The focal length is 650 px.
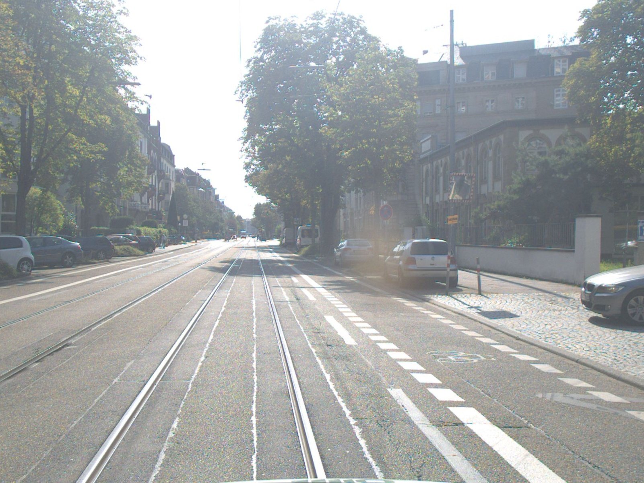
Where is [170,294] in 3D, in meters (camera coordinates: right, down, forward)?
(-3.76, 1.24, 16.11)

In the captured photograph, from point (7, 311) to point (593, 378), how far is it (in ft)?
34.2

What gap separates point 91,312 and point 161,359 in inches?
209

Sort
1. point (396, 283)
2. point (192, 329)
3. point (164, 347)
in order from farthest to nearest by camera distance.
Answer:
point (396, 283)
point (192, 329)
point (164, 347)

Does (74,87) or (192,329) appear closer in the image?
(192,329)

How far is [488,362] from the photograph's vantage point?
8.24m

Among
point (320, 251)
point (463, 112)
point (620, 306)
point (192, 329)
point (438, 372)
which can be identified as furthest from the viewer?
point (463, 112)

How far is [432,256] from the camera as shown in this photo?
19088mm

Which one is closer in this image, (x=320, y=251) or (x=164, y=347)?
(x=164, y=347)

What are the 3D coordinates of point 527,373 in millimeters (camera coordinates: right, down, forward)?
(2391, 1456, 7605)

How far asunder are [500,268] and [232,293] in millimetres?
12463

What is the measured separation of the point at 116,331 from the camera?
32.6 ft

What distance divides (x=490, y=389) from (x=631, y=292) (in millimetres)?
6300

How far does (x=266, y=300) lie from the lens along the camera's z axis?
14709mm

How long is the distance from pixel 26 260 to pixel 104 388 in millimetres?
19849

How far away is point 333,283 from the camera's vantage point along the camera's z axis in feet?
66.6

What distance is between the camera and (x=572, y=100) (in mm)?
32399

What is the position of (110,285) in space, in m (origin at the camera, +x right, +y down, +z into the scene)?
(-6.19, 1.22, 18.86)

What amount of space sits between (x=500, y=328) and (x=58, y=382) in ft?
25.7

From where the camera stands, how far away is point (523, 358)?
8.54 m

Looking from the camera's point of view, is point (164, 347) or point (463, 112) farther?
point (463, 112)

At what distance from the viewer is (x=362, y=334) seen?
401 inches

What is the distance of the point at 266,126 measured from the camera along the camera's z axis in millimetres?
44065
